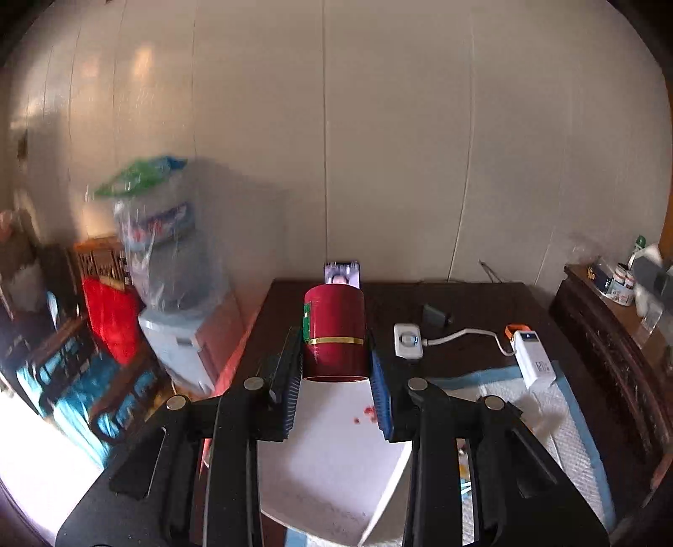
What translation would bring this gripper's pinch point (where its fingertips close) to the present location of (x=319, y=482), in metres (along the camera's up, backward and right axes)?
(-0.270, -0.161, -0.021)

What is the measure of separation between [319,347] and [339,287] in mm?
28

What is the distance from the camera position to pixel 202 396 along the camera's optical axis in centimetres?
77.7

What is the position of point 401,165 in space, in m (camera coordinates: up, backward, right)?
(0.290, -0.632, 0.180)

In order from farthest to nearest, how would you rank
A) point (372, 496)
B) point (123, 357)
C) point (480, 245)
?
point (123, 357), point (480, 245), point (372, 496)

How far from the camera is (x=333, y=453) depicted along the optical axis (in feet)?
1.102

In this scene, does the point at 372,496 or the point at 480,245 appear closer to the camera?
the point at 372,496

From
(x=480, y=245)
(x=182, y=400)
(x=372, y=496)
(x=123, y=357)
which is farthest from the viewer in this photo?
(x=123, y=357)

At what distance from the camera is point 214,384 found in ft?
2.340

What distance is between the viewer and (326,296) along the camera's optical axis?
0.112m

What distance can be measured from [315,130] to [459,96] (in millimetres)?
408

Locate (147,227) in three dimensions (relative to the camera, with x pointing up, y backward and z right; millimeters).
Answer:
(114, -492, -441)

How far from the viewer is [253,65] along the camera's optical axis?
50.5cm

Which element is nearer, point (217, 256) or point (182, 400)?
point (182, 400)

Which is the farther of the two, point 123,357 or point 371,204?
point 123,357

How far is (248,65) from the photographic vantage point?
0.504m

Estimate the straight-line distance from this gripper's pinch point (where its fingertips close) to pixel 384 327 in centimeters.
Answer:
48.8

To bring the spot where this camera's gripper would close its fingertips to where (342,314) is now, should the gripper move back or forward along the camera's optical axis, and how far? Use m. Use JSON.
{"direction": "back", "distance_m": 0.022}

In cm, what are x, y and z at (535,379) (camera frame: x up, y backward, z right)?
(-21.1, -37.6, 40.8)

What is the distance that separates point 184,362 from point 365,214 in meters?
0.715

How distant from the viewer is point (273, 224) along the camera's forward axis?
74.0cm

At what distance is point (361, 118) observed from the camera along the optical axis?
22.74 inches

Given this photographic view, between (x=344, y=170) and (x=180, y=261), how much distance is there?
0.491 m

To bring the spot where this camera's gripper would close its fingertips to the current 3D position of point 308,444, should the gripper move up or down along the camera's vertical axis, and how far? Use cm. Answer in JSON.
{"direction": "down", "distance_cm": 23.6}

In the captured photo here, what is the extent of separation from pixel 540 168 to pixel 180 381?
1.411m

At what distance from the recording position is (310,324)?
4.30 inches

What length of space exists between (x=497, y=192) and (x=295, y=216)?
60.9 centimetres
